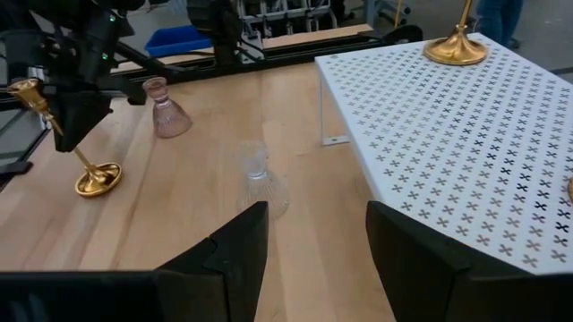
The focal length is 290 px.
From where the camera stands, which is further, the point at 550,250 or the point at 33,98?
the point at 33,98

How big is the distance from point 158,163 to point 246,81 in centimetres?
27.0

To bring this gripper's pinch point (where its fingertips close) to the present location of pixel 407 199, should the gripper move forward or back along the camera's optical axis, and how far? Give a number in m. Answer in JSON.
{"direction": "forward", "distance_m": 0.084}

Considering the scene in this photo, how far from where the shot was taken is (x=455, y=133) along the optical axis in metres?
0.236

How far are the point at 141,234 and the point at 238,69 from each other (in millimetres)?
426

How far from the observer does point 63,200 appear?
1.383 ft

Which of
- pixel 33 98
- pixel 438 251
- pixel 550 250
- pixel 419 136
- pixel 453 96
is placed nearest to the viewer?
pixel 438 251

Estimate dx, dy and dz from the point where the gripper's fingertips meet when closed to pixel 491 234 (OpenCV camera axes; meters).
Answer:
(0.110, 0.024, 0.060)

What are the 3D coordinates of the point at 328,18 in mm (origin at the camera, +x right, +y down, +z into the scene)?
(301, -1091, 2171)

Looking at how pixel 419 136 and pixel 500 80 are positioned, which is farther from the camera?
pixel 500 80

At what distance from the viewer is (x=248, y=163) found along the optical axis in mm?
319

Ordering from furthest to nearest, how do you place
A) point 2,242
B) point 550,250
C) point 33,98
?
point 2,242, point 33,98, point 550,250

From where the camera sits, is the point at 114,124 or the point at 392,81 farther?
the point at 114,124

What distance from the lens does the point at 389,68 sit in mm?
327

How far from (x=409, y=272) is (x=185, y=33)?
8.257 feet

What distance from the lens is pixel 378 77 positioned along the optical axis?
315 millimetres

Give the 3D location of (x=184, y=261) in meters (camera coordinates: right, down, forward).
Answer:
(-0.022, 0.021, 0.062)

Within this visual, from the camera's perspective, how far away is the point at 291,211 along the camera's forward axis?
1.202 ft

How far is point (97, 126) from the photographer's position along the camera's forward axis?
56.0 cm

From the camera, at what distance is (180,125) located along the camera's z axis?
1.670 ft

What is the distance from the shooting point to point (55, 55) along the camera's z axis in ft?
1.098

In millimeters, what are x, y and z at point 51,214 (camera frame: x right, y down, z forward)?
(-333, 72, 404)

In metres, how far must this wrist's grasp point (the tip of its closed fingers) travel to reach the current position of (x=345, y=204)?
0.265

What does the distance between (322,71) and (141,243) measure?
0.302 meters

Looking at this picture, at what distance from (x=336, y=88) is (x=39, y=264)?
0.406m

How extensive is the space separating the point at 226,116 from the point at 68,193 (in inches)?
10.82

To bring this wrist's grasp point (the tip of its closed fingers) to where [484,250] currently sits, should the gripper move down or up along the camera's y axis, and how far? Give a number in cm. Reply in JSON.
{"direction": "down", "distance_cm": 3.1}
